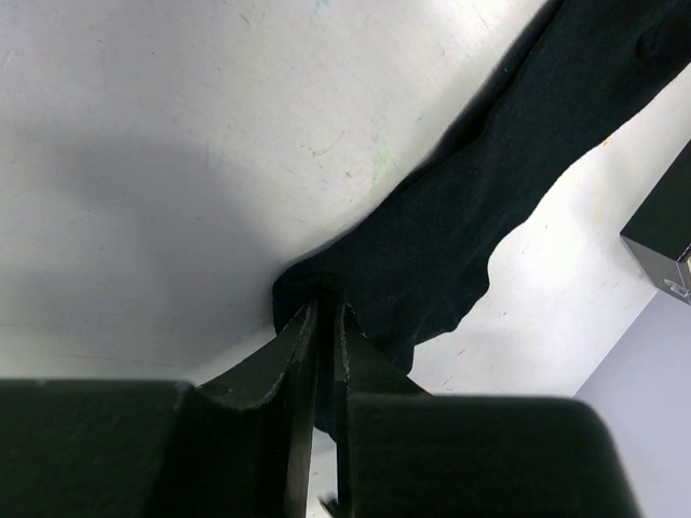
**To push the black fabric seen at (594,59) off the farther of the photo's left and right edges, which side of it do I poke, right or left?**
right

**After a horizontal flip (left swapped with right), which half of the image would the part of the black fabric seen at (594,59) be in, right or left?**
left

